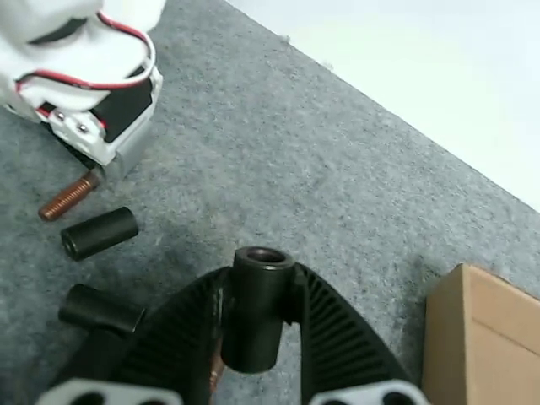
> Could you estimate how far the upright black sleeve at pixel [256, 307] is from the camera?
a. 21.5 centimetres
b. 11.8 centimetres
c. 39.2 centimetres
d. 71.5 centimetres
b.
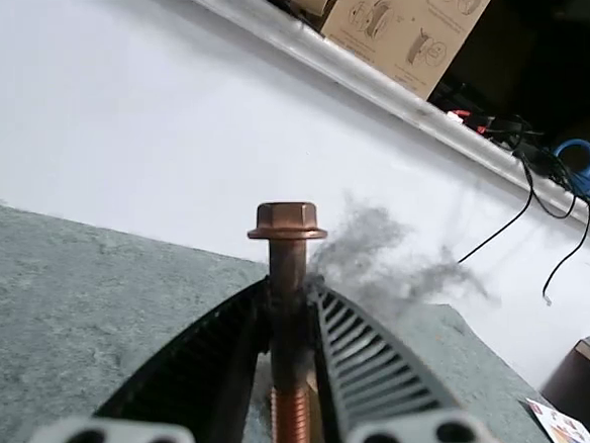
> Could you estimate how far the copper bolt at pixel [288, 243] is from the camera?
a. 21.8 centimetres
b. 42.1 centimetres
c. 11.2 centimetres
c.
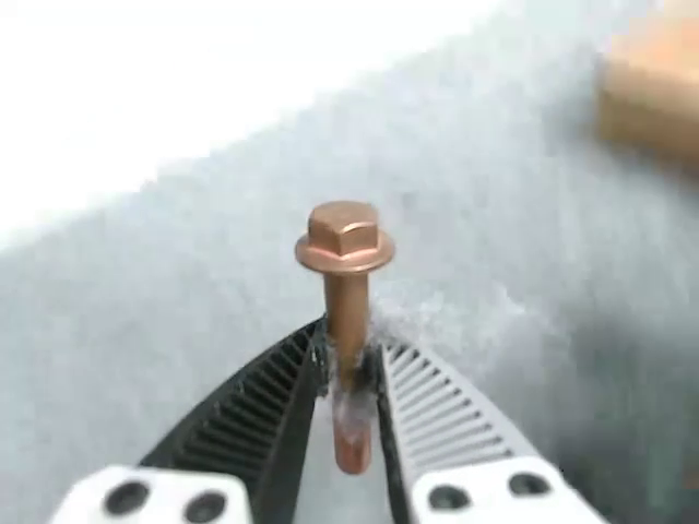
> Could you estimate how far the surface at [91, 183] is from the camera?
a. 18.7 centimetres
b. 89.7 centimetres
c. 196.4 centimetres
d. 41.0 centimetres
d.
